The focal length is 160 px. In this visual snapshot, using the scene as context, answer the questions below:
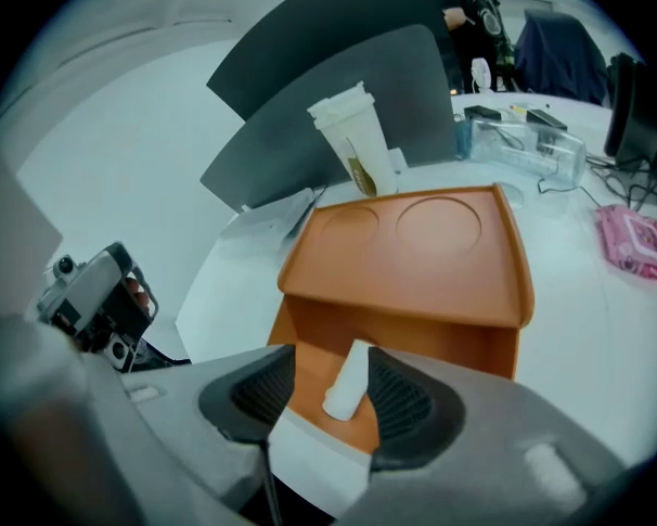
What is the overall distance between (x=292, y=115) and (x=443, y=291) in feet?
1.318

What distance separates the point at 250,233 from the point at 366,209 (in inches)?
14.08

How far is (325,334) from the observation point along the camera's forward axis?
214 mm

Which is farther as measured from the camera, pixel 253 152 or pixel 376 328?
pixel 253 152

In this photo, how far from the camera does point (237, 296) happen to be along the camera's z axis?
38.7 centimetres

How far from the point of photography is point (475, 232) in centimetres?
11.7

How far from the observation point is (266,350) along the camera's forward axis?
0.086m

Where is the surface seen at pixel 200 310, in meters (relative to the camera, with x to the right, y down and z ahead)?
(-0.457, 0.169, 0.485)

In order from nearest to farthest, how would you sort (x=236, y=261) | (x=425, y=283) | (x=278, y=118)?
(x=425, y=283), (x=278, y=118), (x=236, y=261)

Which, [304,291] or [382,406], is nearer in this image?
[382,406]

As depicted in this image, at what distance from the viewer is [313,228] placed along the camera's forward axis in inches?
9.35

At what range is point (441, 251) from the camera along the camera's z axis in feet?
0.422

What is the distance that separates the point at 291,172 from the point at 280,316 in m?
0.393

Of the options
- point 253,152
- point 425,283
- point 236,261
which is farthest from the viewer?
point 236,261

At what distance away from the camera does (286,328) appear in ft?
0.687

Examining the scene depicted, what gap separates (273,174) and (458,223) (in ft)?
1.567

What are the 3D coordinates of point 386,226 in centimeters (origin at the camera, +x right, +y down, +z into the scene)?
(6.4, -4.1, 17.3)

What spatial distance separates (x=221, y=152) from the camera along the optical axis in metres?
0.390

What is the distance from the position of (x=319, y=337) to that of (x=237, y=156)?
52.3 centimetres

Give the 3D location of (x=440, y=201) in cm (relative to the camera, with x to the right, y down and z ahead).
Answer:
(12.2, -6.8, 15.0)

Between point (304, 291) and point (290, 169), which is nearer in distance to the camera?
point (304, 291)

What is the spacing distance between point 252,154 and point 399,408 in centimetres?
55.4

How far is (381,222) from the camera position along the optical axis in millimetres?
179
